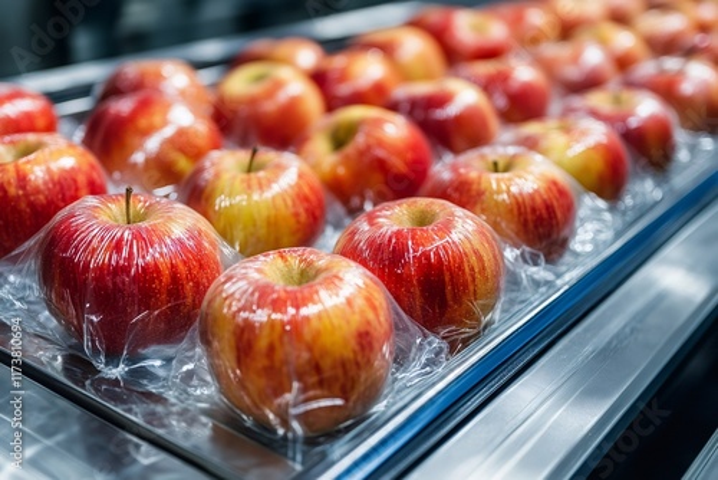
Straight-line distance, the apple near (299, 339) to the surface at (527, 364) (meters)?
They're about 0.134 m apart.

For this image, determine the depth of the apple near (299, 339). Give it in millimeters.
The depth is 514 mm.

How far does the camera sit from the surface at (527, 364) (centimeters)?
Close to 60.1 cm.

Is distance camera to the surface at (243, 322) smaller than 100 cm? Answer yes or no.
Yes.

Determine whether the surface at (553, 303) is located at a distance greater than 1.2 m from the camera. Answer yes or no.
No.

